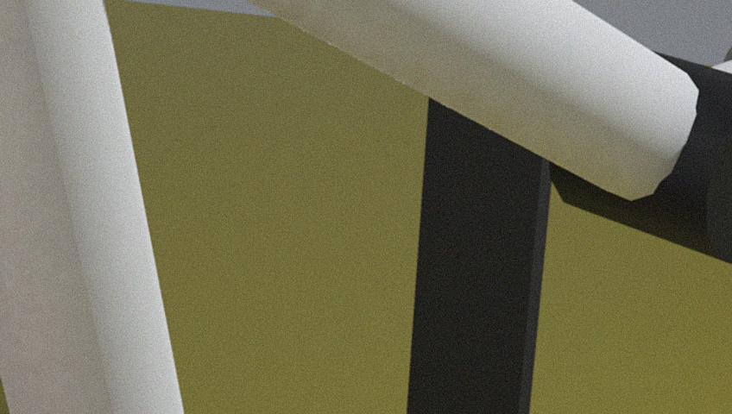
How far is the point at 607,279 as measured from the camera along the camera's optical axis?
3.503 meters

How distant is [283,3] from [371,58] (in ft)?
0.157

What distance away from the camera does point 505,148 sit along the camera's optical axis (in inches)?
77.01

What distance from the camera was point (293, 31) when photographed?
5.071 m

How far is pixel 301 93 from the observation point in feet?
14.847

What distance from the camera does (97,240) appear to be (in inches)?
22.35

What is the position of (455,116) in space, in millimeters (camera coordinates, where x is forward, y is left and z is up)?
(1956, -94, 96)

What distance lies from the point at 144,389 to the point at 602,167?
8.22 inches

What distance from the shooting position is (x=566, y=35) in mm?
663

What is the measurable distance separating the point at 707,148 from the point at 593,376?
2.414 metres

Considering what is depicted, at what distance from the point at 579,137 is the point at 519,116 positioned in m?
0.031

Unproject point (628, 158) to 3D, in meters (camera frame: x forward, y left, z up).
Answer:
(0.707, -0.100, 0.019)

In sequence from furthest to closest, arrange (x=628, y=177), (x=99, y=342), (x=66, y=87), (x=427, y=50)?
1. (x=628, y=177)
2. (x=427, y=50)
3. (x=99, y=342)
4. (x=66, y=87)

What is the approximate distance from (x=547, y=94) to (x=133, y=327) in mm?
177

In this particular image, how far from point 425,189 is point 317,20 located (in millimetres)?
1388

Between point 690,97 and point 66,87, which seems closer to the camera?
point 66,87

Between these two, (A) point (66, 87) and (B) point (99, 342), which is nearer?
(A) point (66, 87)

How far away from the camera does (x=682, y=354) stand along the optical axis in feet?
10.492

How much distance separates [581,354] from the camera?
3.171 m

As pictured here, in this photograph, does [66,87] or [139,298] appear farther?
[139,298]

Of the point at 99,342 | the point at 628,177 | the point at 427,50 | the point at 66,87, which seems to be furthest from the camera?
the point at 628,177

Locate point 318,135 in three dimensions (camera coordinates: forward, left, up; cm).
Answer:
(422.2, 10.7, 16.2)

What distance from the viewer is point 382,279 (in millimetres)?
3441
